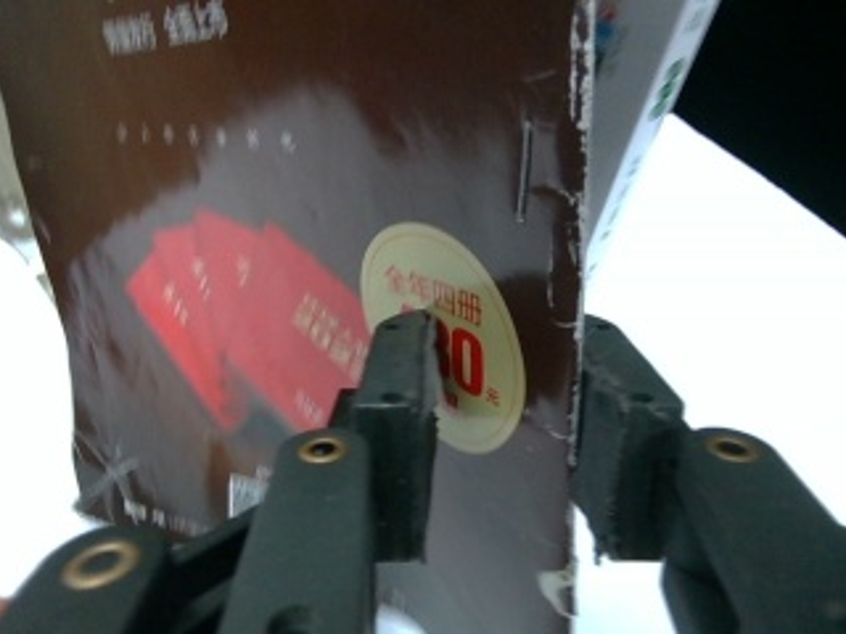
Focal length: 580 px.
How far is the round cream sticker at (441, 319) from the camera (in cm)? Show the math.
Physical size: about 4.3 cm
Edge pixels: (386, 231), (513, 432)
Size in pixels = sqrt((513 - 386)^2 + (432 - 231)^2) = 238 px
Distance = focal length * physical size / size in pixels = 580 * 4.3 / 238 = 10.5 cm
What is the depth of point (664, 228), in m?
0.399
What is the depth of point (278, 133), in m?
0.122
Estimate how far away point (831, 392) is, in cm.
31.7
